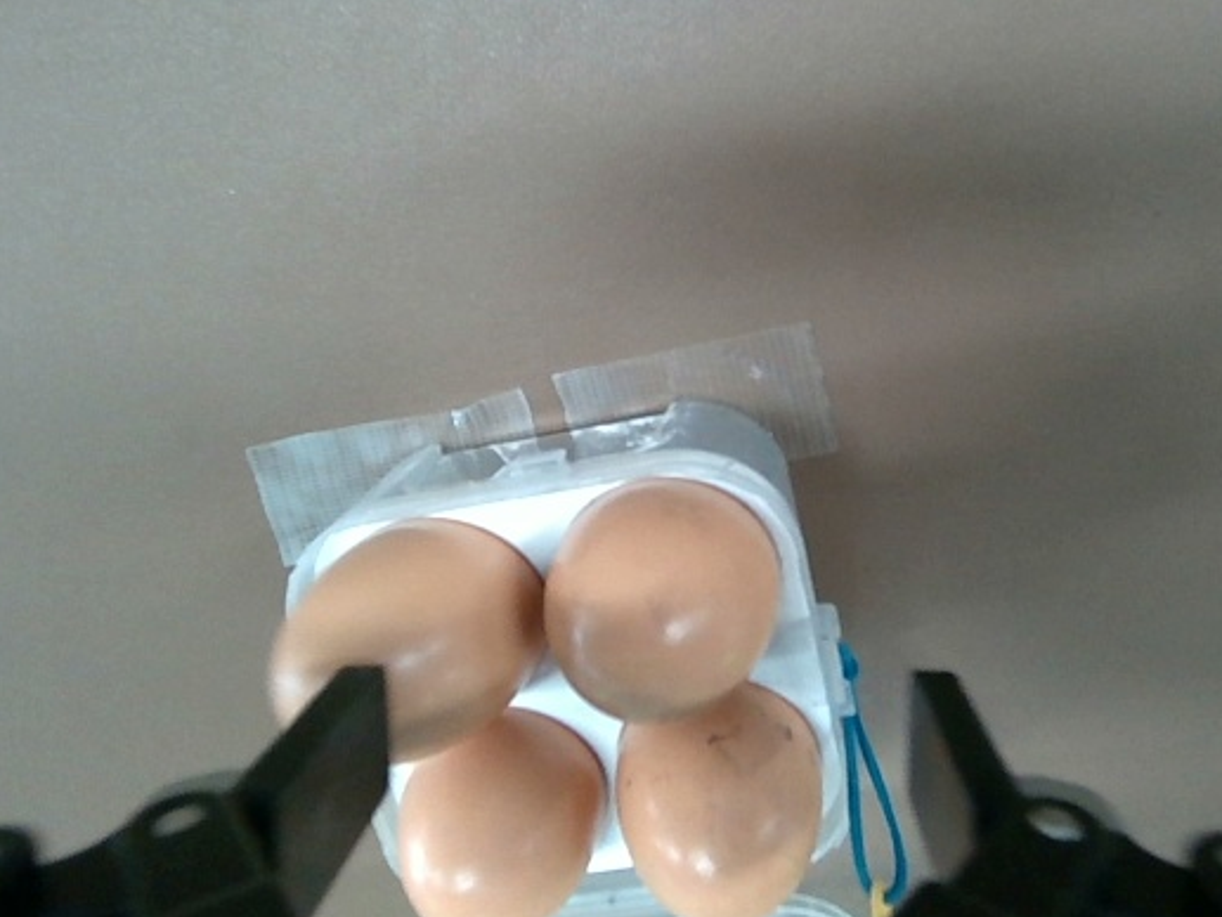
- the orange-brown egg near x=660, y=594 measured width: 3.9 centimeters
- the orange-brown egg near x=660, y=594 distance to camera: 14.5 centimeters
